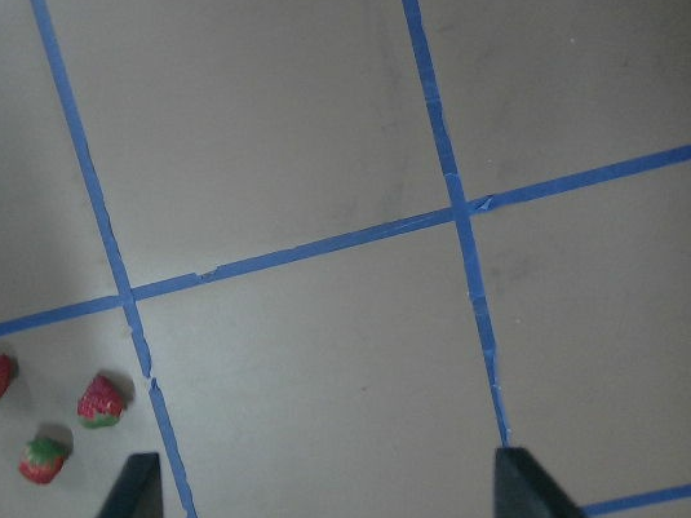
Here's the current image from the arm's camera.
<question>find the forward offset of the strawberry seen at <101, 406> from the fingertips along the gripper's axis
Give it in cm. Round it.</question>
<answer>Around 25 cm.</answer>
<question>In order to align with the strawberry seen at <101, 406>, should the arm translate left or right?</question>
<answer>Left.</answer>
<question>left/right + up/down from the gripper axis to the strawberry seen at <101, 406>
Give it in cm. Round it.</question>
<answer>14 cm to the left, 8 cm down.</answer>
